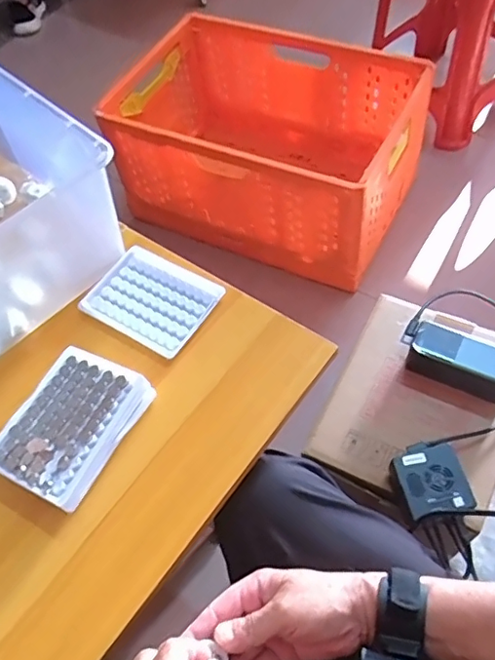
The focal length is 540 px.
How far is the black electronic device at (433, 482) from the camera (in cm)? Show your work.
Endpoints: (422, 442), (448, 512)
Physical span ≈ 8.4 cm
Span in pixels = √((448 - 422)² + (512 - 442)²) = 75 px
Distance from the camera = focal length · physical span / span in pixels = 540 · 8.4 / 75 = 60.5 cm
